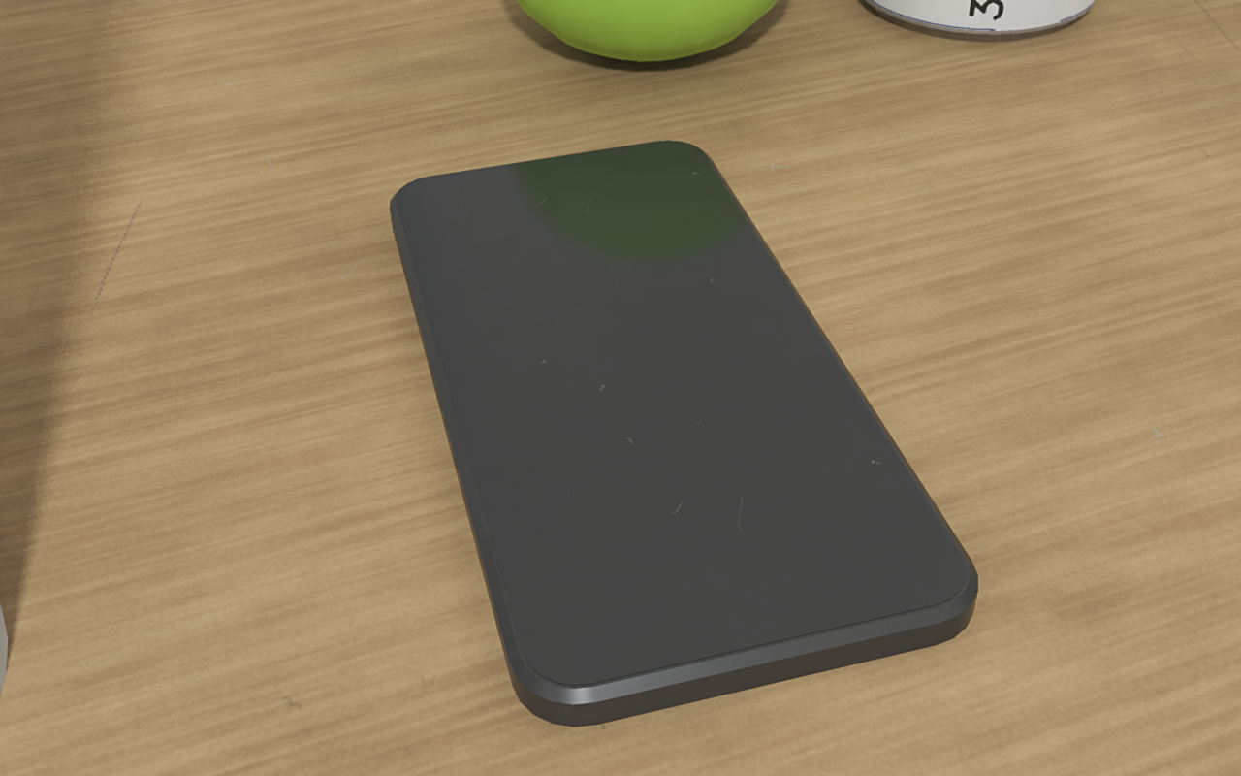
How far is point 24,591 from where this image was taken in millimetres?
219

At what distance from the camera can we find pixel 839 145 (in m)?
0.32

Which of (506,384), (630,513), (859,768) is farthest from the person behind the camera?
(506,384)

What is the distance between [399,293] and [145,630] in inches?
3.67

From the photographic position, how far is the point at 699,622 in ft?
0.66

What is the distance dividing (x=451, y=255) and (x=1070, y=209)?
0.13 metres

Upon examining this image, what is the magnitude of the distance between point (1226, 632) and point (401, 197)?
0.18 meters

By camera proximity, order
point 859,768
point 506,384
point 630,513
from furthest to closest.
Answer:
1. point 506,384
2. point 630,513
3. point 859,768

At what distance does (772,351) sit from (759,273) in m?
0.03

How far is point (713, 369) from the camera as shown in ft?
0.81

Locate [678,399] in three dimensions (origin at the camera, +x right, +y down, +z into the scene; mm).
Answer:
(10, 2, 239)

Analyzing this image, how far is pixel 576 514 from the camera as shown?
218 millimetres

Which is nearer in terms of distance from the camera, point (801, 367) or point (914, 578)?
point (914, 578)

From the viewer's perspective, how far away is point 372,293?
0.28m

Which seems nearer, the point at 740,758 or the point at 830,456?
the point at 740,758

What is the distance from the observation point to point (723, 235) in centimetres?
28.0

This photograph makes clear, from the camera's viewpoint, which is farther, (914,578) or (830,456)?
(830,456)

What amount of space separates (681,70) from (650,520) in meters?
0.17

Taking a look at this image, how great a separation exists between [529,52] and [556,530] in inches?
7.38

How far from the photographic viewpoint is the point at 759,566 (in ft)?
0.68

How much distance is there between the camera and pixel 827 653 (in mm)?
198

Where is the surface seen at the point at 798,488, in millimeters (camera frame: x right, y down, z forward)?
(28, 16, 221)

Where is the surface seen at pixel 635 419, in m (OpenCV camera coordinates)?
(0.003, 0.005, 0.235)
